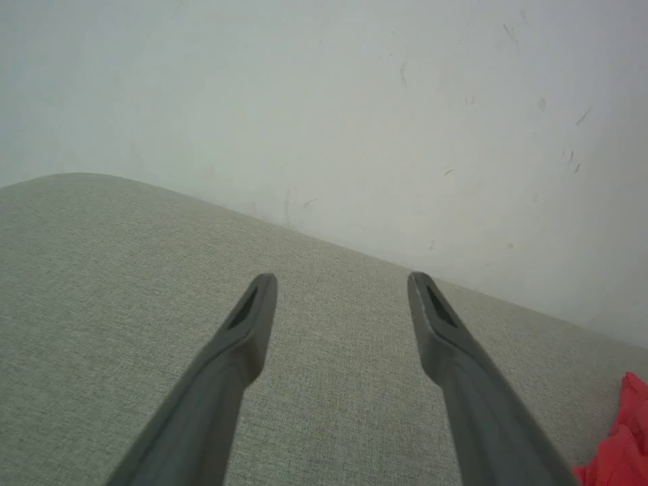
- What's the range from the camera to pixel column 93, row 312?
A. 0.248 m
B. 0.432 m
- A. 0.248 m
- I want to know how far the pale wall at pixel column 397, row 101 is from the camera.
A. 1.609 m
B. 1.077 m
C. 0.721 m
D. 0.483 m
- D. 0.483 m
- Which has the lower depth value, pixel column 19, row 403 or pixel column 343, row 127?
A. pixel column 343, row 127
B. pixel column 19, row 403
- B. pixel column 19, row 403
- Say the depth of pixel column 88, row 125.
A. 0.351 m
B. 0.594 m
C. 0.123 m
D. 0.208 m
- B. 0.594 m
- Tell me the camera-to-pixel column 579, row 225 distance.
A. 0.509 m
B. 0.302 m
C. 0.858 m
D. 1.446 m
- A. 0.509 m
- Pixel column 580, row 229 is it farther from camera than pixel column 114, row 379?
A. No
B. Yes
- B. Yes
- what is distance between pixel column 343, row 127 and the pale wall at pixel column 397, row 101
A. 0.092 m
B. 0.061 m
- A. 0.092 m
